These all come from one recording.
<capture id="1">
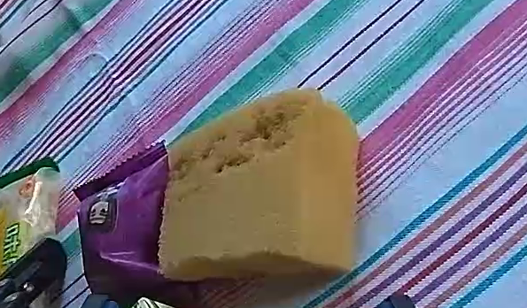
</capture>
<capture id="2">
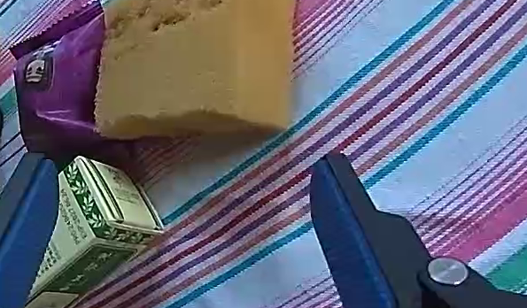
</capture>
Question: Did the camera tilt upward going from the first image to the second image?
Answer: no

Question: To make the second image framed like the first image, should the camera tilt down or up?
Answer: up

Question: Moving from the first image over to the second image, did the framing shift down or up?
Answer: down

